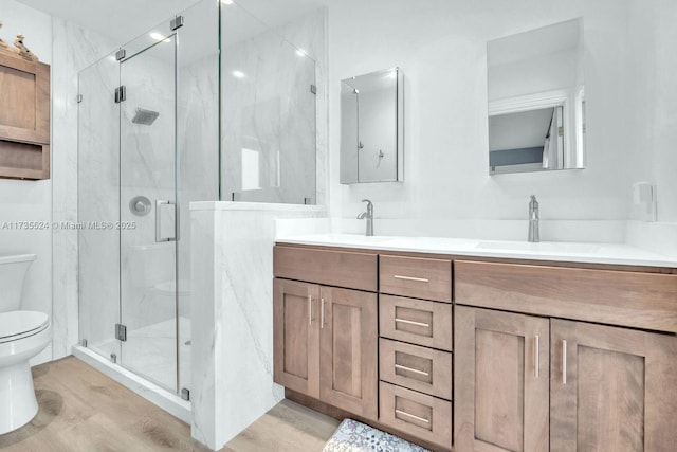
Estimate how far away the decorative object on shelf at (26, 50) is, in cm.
198.6
